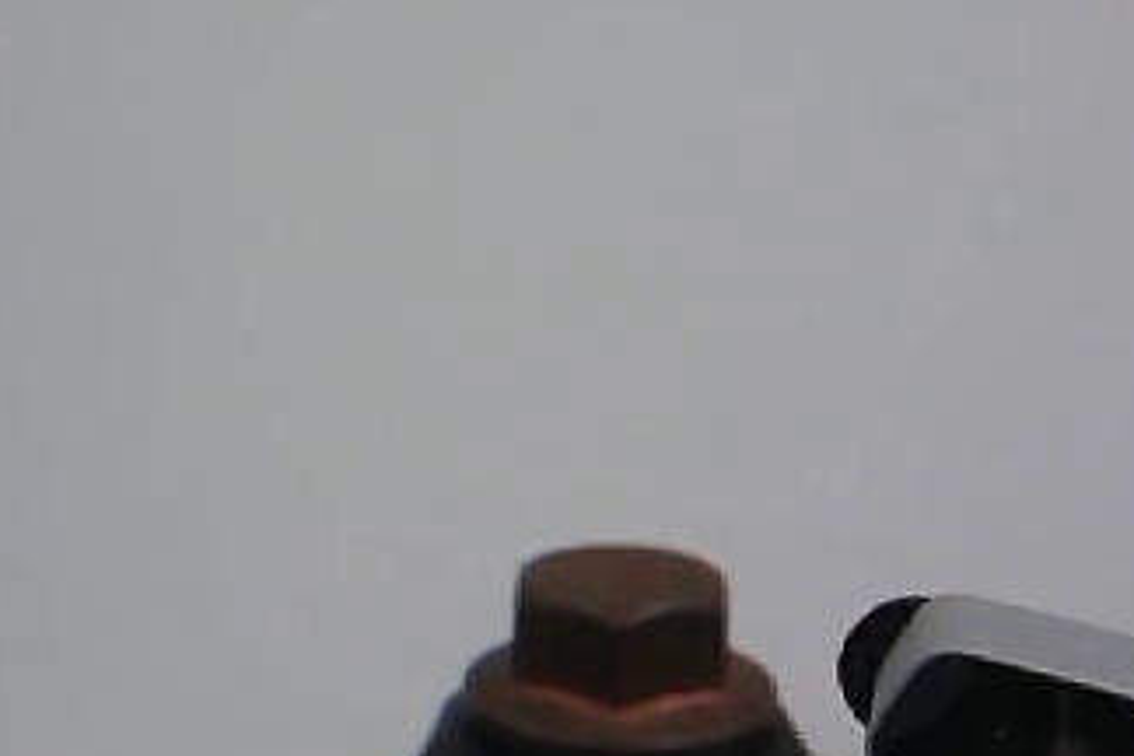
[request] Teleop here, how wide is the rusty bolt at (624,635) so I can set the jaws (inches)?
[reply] 0.5 inches
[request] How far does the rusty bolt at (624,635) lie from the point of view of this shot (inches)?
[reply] 4.3 inches
